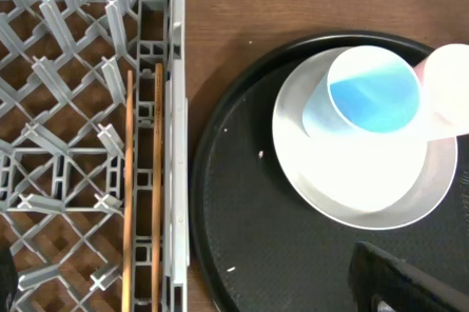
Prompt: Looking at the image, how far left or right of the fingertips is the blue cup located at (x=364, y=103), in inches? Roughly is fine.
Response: Right by 6 inches

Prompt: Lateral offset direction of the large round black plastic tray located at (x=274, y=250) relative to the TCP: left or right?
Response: Right

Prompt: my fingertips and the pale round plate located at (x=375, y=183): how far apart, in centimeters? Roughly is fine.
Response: 31 centimeters

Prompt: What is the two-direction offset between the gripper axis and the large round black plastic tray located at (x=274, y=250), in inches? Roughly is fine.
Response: Right by 3 inches, down by 6 inches

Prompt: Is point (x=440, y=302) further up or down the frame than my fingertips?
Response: Down

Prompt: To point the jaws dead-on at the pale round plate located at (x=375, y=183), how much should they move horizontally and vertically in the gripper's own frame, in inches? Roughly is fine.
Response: Right by 8 inches, down by 5 inches

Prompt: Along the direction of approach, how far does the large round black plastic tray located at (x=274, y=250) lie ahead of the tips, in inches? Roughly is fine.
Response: 7 inches

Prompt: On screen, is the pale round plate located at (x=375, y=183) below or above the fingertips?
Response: Above

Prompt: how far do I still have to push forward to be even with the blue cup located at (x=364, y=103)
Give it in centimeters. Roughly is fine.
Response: 22 centimeters

